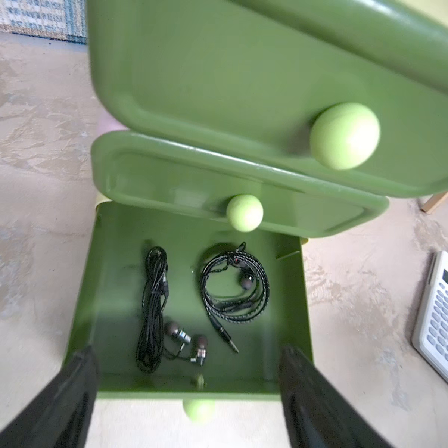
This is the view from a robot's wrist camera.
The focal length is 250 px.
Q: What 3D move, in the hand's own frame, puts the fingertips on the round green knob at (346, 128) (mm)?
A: 55mm to the right / 74mm up / 32mm forward
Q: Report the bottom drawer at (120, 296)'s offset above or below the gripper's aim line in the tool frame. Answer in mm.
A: 73mm down
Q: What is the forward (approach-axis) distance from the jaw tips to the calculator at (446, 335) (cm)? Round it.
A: 15cm
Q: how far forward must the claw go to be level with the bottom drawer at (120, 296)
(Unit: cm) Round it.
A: 11cm
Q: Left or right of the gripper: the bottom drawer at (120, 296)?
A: left
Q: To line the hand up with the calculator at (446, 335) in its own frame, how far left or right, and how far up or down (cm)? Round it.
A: 32cm to the right / 18cm down
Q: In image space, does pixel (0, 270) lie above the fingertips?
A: yes
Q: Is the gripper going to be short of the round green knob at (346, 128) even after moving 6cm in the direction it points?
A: no
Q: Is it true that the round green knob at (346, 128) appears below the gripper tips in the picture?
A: no
